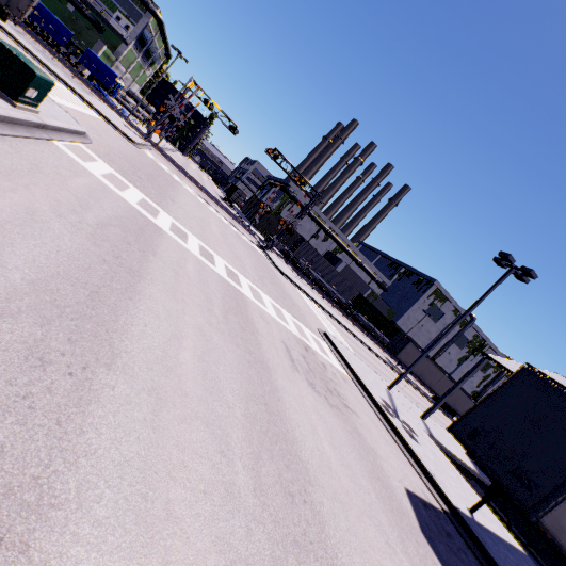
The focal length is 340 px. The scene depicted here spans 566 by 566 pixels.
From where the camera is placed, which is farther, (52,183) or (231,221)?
(231,221)

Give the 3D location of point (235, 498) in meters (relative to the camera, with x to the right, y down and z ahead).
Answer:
(-0.57, 2.52, 4.08)

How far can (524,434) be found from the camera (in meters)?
8.66

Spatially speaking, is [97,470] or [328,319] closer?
[97,470]

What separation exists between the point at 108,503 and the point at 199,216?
19.4 m

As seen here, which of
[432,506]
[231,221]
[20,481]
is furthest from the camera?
[231,221]

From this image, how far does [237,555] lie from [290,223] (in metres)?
37.6

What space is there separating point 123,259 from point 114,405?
403 centimetres

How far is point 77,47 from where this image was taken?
41958 mm

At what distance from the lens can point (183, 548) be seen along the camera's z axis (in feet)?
10.1

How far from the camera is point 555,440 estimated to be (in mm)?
8208

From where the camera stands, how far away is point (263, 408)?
6.54m

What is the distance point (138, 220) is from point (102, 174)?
2765 millimetres

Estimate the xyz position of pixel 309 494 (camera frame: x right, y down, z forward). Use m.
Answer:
(0.40, 3.25, 5.41)

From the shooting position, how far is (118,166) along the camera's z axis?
14.3 m

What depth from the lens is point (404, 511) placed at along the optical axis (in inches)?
311

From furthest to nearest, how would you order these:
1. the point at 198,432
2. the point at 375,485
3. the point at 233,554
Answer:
the point at 375,485 → the point at 198,432 → the point at 233,554

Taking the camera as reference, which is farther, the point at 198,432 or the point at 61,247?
the point at 61,247

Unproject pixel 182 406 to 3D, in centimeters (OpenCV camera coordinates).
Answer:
(-138, 168, 467)

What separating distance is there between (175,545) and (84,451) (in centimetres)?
115

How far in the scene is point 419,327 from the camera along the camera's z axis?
6788 cm

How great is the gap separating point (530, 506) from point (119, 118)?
37.6 metres

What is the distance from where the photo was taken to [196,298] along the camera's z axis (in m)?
8.53
